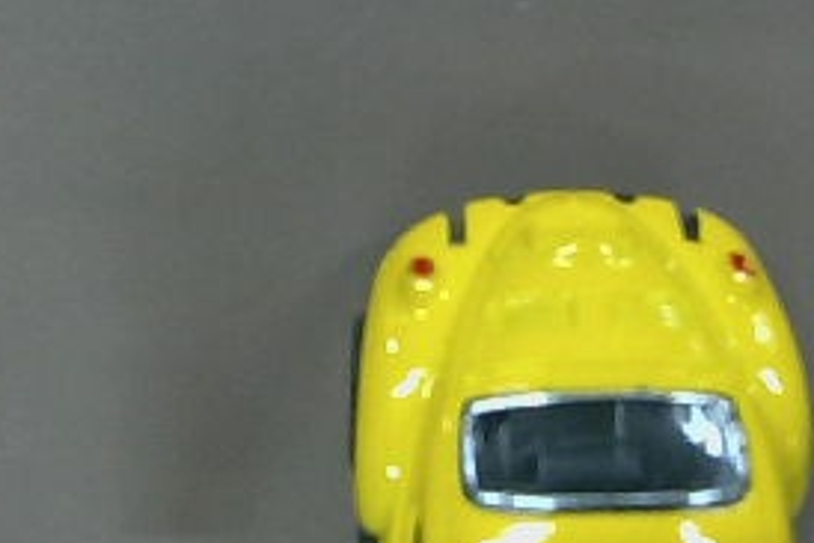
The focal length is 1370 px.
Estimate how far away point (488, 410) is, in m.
0.132
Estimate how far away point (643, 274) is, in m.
0.139
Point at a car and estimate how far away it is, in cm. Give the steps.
Position in the image: (586, 434)
Edge pixels: (363, 531), (791, 531)
Span in pixels = 791 − 363 = 428 px
Actual span ≈ 4.2 cm
Distance from the camera = focal length × actual span / span in pixels = 1370 × 4.2 / 428 = 13.4 cm
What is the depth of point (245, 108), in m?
0.156
